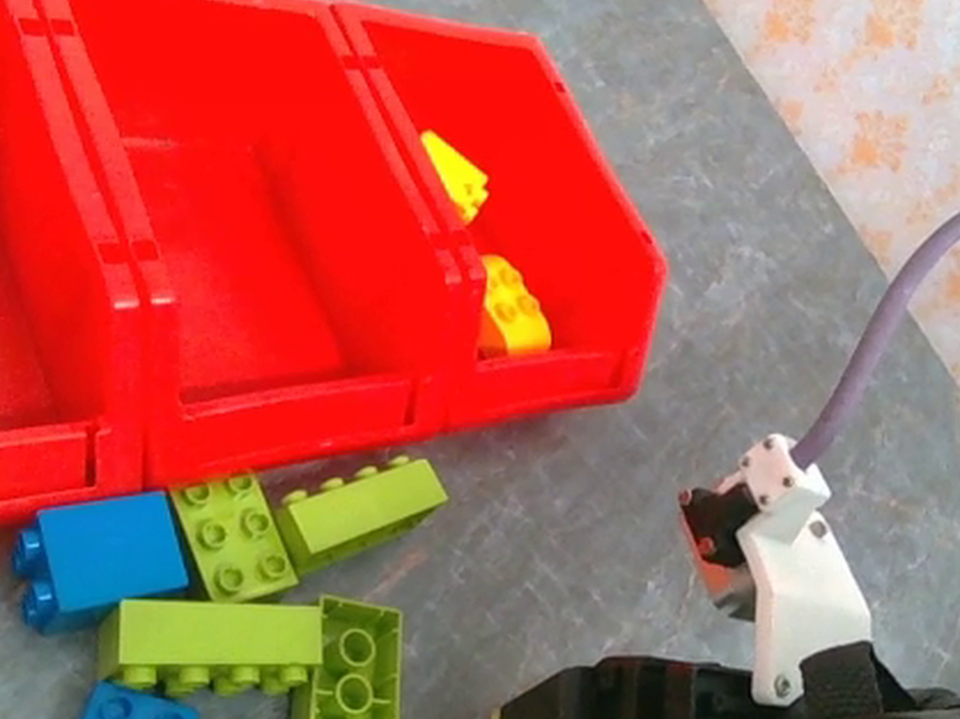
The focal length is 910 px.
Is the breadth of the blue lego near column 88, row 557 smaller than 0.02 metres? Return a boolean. False
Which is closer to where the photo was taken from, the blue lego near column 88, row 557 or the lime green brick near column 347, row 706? The blue lego.
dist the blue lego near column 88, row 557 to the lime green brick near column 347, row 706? Approx. 10.0 centimetres.
